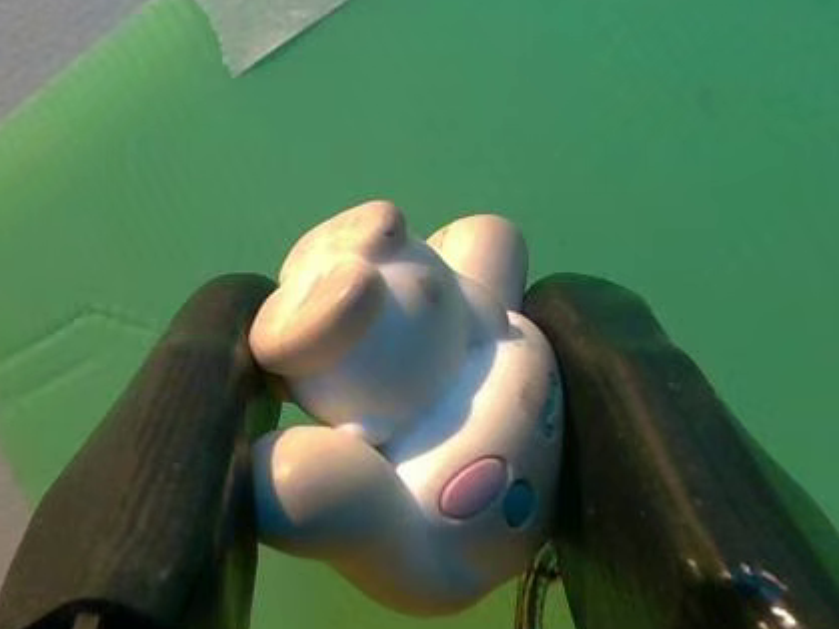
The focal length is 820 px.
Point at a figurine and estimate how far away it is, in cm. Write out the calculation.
Location: (407, 419)
Opposite edges: (401, 212), (413, 614)
Size in the image = sqrt((413 - 401)^2 + (614 - 212)^2) = 402 px
True size: about 3.8 cm
Depth = focal length * true size / size in the image = 820 * 3.8 / 402 = 7.8 cm
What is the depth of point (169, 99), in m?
0.140
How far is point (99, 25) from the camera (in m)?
0.148
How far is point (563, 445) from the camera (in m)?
0.080
